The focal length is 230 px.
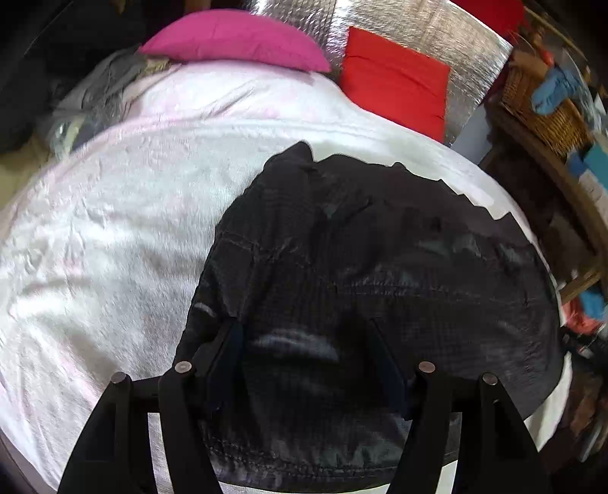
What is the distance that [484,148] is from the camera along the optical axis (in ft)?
2.581

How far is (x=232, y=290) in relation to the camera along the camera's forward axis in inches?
4.76

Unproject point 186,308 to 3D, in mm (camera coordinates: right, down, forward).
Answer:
(-89, 36, 160)

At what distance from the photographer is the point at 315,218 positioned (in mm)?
170

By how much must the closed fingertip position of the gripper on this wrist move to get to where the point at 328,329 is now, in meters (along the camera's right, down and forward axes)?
(0.014, 0.002, -0.009)

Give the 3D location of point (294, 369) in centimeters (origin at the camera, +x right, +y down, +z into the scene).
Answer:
(-0.4, 5.4, 10.7)

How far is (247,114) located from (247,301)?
15.85 inches

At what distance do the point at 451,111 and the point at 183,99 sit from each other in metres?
0.980

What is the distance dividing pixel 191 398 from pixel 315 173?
20.7 cm

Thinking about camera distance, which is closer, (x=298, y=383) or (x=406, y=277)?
(x=298, y=383)

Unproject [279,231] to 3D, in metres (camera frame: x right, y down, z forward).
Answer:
(-0.015, -0.019, 0.150)

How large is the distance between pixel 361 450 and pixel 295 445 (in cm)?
3.3

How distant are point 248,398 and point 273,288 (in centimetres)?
6.1

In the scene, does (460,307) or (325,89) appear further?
(325,89)

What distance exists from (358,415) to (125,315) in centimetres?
18.0

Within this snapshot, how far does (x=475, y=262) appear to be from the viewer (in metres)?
0.185

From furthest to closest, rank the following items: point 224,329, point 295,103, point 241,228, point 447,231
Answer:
point 295,103 > point 447,231 > point 241,228 > point 224,329

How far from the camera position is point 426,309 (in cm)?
14.1

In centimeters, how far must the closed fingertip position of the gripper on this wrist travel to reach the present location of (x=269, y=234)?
5.9

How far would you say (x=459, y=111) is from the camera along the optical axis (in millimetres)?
668

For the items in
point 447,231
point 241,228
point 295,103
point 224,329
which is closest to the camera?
point 224,329

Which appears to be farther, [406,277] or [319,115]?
[319,115]

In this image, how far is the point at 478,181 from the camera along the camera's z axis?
0.462 meters

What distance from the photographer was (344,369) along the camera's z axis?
0.364ft

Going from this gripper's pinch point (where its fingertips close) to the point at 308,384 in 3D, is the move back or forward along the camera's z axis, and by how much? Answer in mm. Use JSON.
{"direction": "back", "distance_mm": 27}

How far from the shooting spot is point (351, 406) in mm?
99

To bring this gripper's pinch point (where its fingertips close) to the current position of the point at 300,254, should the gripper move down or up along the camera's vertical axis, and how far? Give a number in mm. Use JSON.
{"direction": "up", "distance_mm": 39}
